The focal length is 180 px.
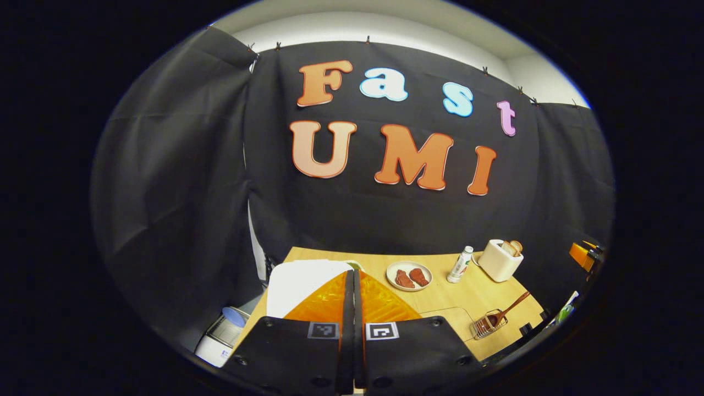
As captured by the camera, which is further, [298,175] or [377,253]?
[377,253]

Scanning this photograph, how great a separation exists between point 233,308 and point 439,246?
131.0cm

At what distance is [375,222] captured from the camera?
0.900m

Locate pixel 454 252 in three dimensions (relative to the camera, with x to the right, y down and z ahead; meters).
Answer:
(0.647, 0.374, 0.919)

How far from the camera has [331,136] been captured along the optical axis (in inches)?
30.79

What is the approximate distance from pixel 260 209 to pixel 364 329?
1046 millimetres

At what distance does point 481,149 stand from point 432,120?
0.332 m

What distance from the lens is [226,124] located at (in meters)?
0.621

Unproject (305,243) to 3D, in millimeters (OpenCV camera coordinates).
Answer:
(-276, 301, 1010)

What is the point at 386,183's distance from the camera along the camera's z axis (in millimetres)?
828

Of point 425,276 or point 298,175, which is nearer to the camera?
point 425,276

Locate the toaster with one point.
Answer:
(499, 260)

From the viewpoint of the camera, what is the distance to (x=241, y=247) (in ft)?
2.805

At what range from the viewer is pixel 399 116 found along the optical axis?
2.375 ft

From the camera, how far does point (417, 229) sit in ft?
2.916

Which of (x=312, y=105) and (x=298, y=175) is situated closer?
(x=312, y=105)

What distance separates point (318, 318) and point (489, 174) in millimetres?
1072

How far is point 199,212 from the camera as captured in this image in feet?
1.752
